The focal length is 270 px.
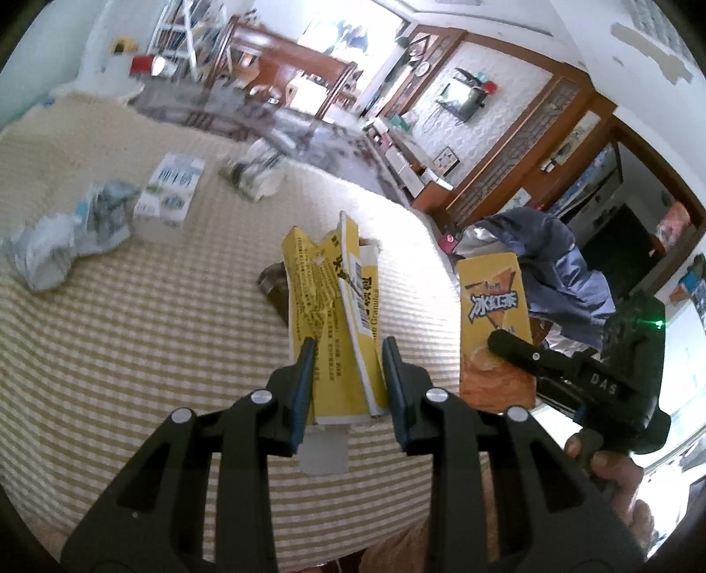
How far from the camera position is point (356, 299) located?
0.396 ft

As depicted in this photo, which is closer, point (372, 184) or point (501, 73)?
point (372, 184)

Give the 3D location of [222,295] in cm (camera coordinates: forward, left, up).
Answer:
(22.2, 11.4, -1.7)

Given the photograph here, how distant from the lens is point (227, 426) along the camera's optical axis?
6.1 centimetres

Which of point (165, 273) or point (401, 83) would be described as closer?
point (165, 273)

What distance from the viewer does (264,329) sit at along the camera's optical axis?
22.6cm

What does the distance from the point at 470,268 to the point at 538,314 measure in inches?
24.08

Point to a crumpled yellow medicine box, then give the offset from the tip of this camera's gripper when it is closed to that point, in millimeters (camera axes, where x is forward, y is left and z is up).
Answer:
(336, 317), offset (-14, 6, 17)

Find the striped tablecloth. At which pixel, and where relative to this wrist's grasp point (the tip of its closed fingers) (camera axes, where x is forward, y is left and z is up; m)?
[132,352], offset (0.016, 0.161, -0.021)

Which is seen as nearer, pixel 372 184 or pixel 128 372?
pixel 128 372

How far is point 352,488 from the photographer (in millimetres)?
169

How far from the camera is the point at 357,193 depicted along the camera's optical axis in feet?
1.568

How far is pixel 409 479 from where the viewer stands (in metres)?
0.195

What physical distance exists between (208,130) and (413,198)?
2.625 meters

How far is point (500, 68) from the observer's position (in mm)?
2145

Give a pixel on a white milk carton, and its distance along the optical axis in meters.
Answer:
(170,194), 0.206 meters

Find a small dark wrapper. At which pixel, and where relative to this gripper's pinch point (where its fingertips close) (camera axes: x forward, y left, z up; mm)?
[273,286], offset (102, 68, 26)

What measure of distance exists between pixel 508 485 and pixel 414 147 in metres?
3.528

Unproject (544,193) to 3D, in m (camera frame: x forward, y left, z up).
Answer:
(1.824, -1.669, 0.722)

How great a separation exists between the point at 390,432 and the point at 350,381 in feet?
0.543

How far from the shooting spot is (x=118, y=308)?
155mm
